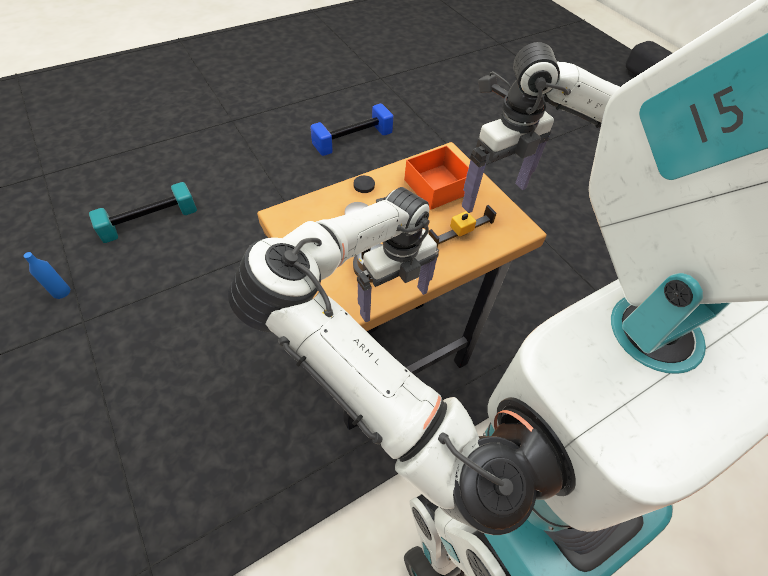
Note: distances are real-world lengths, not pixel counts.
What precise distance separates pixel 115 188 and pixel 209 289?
850 mm

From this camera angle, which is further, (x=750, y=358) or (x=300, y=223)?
(x=300, y=223)

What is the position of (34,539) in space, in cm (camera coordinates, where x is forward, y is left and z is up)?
(145.8, 109.2, -78.6)

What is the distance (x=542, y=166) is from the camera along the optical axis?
2605 millimetres

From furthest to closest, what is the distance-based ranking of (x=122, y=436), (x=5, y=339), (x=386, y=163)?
(x=386, y=163) > (x=5, y=339) > (x=122, y=436)

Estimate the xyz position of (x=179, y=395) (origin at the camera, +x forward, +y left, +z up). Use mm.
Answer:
(1747, 766, -403)

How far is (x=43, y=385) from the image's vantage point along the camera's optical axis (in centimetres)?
174.6

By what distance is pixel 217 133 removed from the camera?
8.668 ft

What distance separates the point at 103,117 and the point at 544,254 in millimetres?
2555

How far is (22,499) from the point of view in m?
1.521

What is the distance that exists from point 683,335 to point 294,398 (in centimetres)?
146.8

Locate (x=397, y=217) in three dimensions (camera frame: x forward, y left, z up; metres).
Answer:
(0.683, -0.020, 0.103)

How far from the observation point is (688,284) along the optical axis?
1.333 feet

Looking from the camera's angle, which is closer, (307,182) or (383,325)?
(383,325)

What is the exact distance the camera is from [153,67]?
2.995 metres

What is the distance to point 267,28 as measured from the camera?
334.7 centimetres

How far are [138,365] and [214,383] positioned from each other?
0.313m

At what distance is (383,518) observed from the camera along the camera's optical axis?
5.079 ft

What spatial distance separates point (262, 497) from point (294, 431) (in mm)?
237

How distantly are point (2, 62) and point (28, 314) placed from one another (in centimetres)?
210.7

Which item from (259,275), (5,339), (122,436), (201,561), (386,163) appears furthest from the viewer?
(386,163)

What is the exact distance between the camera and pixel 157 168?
2.454 m

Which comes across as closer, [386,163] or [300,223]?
[300,223]
